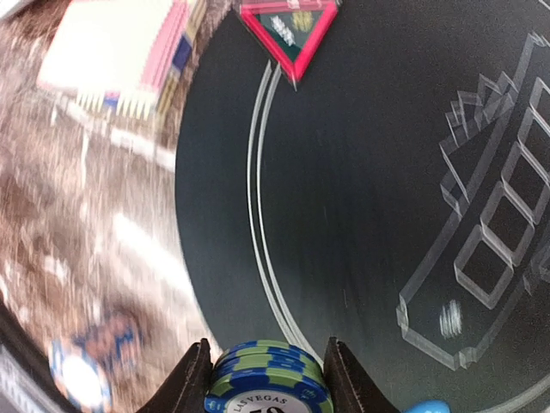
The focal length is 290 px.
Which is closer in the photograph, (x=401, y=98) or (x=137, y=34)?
(x=137, y=34)

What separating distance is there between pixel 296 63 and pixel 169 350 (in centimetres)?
20.1

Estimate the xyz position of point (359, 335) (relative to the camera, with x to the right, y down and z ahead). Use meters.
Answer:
(0.057, 0.079, 0.165)

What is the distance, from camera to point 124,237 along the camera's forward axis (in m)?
0.176

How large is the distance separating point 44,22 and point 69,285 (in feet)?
0.767

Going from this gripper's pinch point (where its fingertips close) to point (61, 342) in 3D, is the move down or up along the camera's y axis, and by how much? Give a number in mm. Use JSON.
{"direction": "down", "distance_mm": 26}

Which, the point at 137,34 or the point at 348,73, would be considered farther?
the point at 348,73

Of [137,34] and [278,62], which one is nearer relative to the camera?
[137,34]

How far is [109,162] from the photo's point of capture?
0.175 m

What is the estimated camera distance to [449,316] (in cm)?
16.0

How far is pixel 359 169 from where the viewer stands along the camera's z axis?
163 mm

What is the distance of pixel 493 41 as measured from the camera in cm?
15.2

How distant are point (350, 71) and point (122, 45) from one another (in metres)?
0.135

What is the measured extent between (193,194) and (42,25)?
0.228m

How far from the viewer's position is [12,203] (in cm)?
18.3

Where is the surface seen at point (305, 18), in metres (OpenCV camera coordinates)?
(0.024, -0.118, 0.158)

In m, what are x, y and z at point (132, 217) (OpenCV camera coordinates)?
(-0.086, 0.006, 0.175)

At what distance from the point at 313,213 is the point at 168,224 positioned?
8.7 cm

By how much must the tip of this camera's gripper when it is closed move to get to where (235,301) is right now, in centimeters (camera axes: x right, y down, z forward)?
(-2.0, 0.4, 7.6)

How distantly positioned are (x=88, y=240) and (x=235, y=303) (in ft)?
0.361

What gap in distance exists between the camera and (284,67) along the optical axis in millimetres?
161

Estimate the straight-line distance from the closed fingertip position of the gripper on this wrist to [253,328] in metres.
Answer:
0.079

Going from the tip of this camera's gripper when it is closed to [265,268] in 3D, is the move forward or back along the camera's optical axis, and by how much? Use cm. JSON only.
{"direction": "forward", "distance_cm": 7.4}

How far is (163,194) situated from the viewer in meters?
0.173

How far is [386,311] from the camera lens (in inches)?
6.43
